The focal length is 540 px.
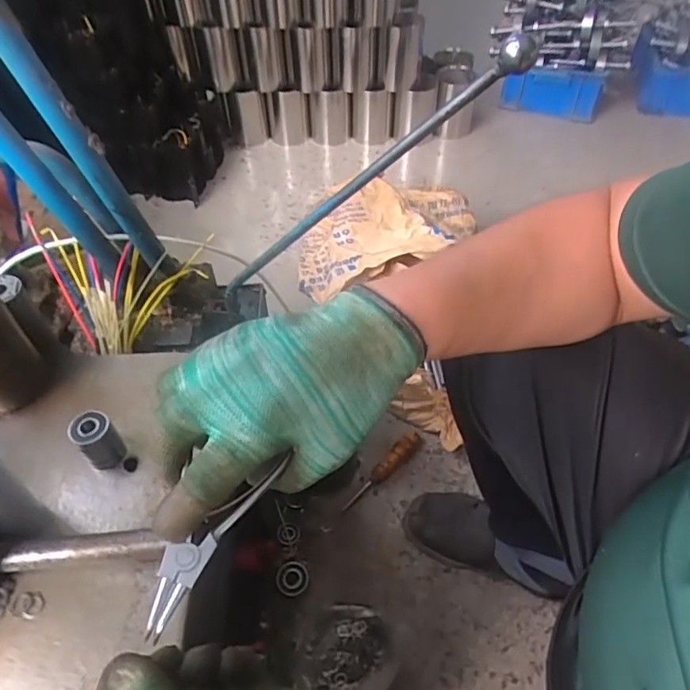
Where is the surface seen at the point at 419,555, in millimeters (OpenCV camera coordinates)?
(115, 326, 841)

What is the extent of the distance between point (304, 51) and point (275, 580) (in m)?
1.368

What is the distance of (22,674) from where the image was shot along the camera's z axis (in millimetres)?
357

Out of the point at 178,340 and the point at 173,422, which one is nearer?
the point at 173,422

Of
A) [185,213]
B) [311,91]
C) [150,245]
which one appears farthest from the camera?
[311,91]

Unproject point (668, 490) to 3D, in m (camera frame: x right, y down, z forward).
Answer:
(0.219, 0.098, 0.367)

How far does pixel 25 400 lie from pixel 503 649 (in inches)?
26.87

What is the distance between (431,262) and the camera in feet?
1.164

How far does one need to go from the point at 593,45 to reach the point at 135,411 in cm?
156.0

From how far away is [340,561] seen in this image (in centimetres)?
83.0

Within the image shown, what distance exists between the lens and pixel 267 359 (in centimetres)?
29.0

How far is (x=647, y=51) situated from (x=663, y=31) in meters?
0.087

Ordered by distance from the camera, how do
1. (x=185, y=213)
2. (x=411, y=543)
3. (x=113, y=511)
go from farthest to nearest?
(x=185, y=213) > (x=411, y=543) > (x=113, y=511)

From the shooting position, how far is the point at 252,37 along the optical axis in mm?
1514

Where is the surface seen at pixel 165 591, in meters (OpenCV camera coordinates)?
(-0.093, 0.128, 0.281)

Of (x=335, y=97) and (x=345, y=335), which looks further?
(x=335, y=97)

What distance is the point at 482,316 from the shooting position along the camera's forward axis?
0.353 meters

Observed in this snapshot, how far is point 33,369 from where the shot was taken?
0.497 m

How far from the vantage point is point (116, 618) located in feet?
1.236

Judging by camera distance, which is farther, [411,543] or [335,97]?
[335,97]

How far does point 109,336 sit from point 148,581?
30.8 centimetres

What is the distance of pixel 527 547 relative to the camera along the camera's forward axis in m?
0.710

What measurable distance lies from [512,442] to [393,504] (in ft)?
1.349
